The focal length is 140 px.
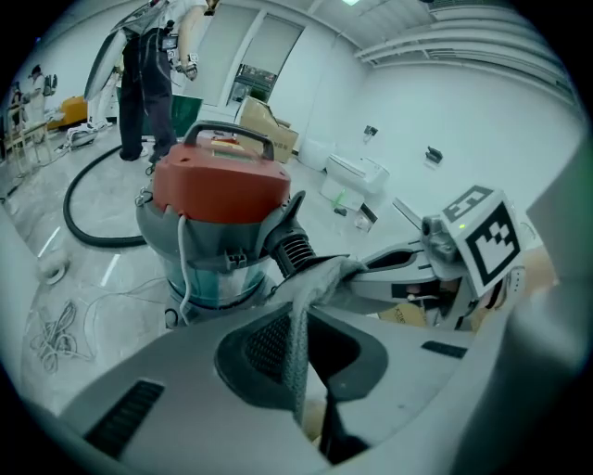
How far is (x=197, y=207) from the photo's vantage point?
0.131 metres

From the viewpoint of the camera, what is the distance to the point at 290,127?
2.340 m

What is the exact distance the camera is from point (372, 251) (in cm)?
80.4

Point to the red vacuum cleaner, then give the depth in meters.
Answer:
[218,190], 0.131 meters

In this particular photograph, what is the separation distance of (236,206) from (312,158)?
2563mm

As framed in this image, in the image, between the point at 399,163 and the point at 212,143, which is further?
the point at 399,163

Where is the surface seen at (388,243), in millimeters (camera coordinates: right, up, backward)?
(531, -48, -705)

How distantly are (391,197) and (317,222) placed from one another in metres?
1.155

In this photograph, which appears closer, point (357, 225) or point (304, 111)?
point (357, 225)

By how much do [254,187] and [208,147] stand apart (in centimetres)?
12.1

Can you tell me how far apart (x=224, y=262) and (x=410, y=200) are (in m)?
1.797

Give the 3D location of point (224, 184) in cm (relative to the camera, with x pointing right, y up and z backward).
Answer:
(-7.2, 5.3, -13.1)

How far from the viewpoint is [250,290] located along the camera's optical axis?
35.9 cm

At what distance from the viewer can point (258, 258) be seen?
0.199 metres

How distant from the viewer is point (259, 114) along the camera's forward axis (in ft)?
4.402

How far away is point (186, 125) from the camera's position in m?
1.210

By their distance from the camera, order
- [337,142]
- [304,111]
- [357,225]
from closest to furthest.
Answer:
[357,225] → [304,111] → [337,142]

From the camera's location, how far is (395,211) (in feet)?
2.144
